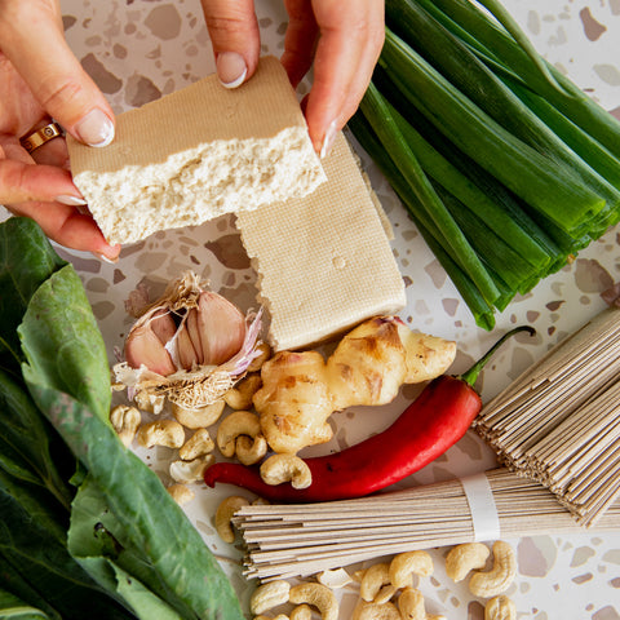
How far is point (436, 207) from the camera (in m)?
0.41
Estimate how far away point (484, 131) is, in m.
0.40
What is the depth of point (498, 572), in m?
0.43
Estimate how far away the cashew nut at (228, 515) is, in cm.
43.3
